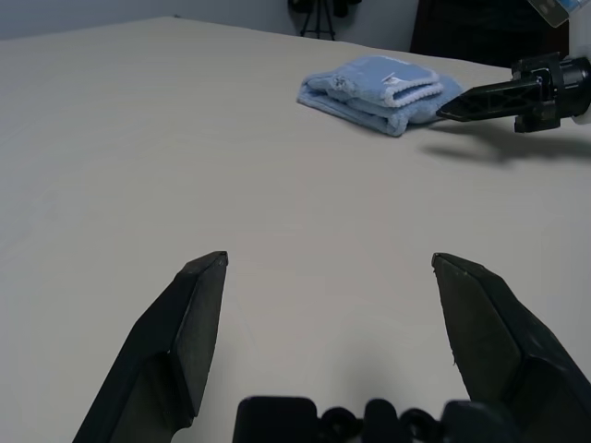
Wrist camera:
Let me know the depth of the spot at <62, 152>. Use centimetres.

It's about 36.4 centimetres away.

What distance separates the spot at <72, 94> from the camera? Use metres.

About 0.507 metres.

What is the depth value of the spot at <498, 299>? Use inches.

Depth: 3.4 inches.

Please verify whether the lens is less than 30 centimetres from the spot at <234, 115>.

No

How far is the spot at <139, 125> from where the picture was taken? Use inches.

16.6 inches or so.

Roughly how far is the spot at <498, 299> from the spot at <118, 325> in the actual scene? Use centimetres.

Straight line: 18.8 centimetres.

